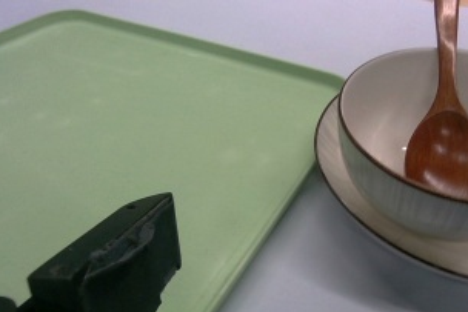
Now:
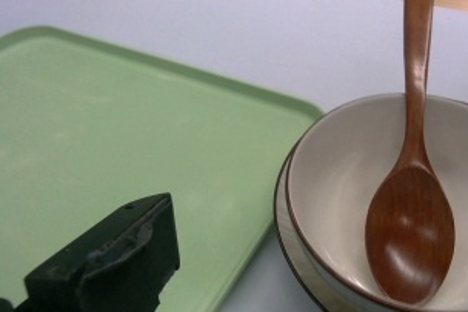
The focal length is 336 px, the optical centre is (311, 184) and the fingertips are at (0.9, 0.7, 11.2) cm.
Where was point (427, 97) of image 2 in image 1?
[458, 52]
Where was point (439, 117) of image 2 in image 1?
out of view
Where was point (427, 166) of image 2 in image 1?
[461, 110]
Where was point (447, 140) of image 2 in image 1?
out of view
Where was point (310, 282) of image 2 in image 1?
[355, 206]
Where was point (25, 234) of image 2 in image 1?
[69, 182]
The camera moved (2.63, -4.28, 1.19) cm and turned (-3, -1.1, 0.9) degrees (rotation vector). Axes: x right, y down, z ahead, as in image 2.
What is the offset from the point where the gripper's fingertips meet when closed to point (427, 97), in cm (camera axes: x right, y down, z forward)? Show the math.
In image 1: (458, 52)
Lens distortion: small
Without the rotation = (458, 52) rotated by (3, 1.1, -0.9) degrees = (467, 28)
Shift in y = 28 - 97 = -69 px
Pixels from centre = 28 - 184 = -156 px
Depth = (focal length · move down - pixels from centre · move ahead) / shift = (336 · (-4.28) - (-156) · 1.19) / (-69) = (-1438.08 - (-185.64)) / (-69) = -1252.44 / (-69) = 18.2 cm
Right of the camera = (x - centre x) · depth / focal length = (427 - 311) · 18.2 / 336 = 6.3 cm
Down from the camera = (y - centre y) · depth / focal length = (97 - 184) · 18.2 / 336 = -4.7 cm
Offset = (right, down, depth) - fingertips = (6.3, -4.7, 18.2) - (0.9, 0.7, 11.2) = (5.4, -5.4, 7.0) cm
Is that point where the fingertips would close? no
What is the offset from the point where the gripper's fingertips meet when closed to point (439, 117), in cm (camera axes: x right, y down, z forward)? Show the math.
In image 1: out of view, so can't triangulate
Depth ≈ 17.7 cm
Right of the camera = (x - centre x) · depth / focal length = (439 - 311) · 17.7 / 336 = 6.7 cm
Down from the camera = (y - centre y) · depth / focal length = (117 - 184) · 17.7 / 336 = -3.5 cm
Offset = (right, down, depth) - fingertips = (6.7, -3.5, 17.7) - (0.9, 0.7, 11.2) = (5.8, -4.2, 6.5) cm
Is that point where the fingertips would close? no
